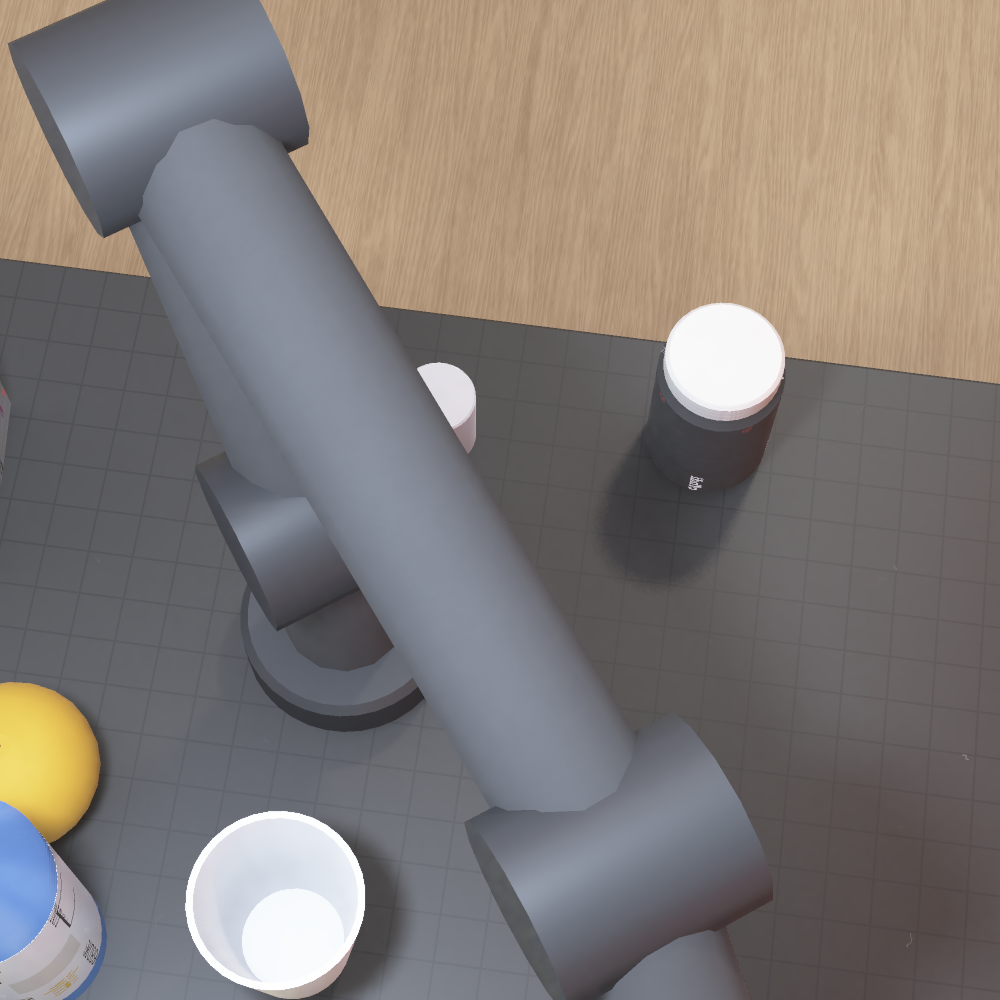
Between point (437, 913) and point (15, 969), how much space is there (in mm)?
207

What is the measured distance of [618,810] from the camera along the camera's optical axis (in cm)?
74.5

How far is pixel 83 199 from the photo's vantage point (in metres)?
0.792

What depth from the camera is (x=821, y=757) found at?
3.447 feet

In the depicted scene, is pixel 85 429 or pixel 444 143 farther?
pixel 444 143

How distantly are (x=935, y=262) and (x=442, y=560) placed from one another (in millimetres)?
1271

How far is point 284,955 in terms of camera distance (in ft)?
3.312

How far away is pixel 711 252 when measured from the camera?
193.8 cm

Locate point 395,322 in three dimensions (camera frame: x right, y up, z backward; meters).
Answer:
(-0.054, 0.092, -1.135)

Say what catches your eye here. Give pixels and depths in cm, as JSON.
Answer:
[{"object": "jar", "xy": [715, 396], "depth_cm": 101.0}]

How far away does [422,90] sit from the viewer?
1.998 meters

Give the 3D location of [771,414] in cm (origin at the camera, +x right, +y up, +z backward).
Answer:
(12.9, 4.1, -103.4)

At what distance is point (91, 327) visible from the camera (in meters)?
1.133

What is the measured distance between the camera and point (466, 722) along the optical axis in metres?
0.759

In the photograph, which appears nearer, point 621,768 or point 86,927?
point 621,768

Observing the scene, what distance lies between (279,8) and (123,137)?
1.319m

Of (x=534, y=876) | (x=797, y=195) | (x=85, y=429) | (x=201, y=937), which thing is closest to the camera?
(x=534, y=876)

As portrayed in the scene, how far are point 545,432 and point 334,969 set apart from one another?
0.309 meters
